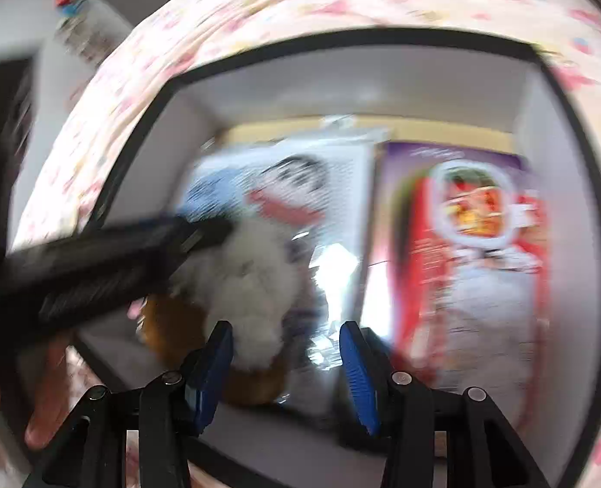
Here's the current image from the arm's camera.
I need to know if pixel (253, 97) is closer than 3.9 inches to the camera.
No.

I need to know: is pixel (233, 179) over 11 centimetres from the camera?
Yes.

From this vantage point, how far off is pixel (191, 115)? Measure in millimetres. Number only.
221

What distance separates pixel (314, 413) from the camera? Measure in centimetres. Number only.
11.9

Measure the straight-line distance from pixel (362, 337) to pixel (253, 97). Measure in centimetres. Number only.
20.3

